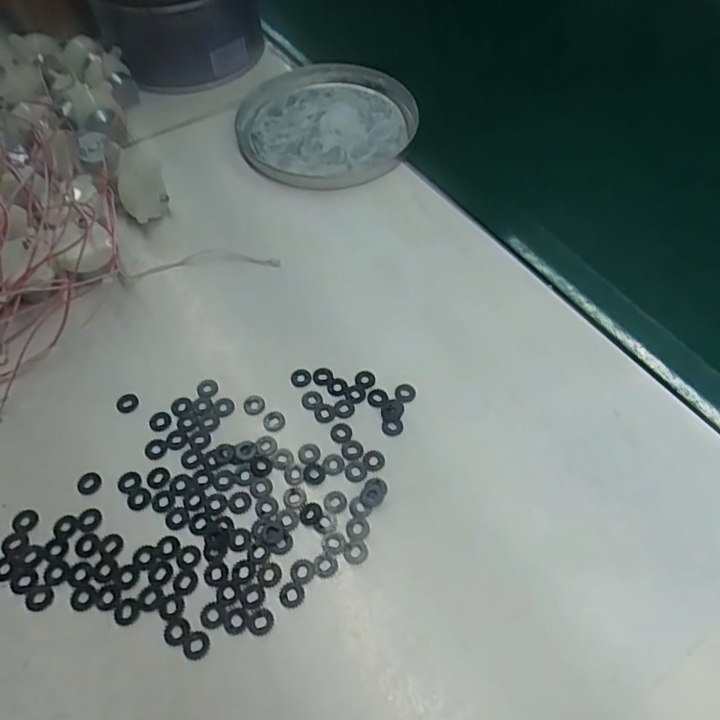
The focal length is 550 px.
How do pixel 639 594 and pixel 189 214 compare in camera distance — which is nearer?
pixel 639 594

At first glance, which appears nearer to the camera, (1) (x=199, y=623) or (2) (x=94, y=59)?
(1) (x=199, y=623)

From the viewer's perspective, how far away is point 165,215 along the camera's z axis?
1.159 ft

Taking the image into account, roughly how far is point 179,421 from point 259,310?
0.079m

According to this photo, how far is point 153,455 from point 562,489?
0.197m

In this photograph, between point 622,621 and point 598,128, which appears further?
point 598,128

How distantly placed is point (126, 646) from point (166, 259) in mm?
212

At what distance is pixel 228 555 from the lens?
24.3cm

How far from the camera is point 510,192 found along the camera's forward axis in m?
0.533

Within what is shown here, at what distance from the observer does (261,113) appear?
411 millimetres

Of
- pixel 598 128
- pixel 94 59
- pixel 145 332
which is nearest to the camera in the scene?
pixel 145 332

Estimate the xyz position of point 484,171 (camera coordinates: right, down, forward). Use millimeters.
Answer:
(113, -172, 500)

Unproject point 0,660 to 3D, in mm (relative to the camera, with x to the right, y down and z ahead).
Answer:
(-143, 119, 218)

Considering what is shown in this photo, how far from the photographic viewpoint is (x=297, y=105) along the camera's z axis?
16.80 inches

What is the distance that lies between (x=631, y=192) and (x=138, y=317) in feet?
1.652

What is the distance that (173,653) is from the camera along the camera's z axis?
0.223 metres

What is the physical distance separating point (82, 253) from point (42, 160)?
0.078 metres

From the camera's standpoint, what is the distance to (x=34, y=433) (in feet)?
0.897

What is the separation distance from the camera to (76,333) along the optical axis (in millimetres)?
306

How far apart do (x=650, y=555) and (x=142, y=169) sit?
14.06 inches

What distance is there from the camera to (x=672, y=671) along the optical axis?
21.8 centimetres

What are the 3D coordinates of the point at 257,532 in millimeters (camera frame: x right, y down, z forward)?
(-46, 78, 248)

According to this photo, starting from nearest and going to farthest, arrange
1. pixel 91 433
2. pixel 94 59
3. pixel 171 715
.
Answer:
1. pixel 171 715
2. pixel 91 433
3. pixel 94 59
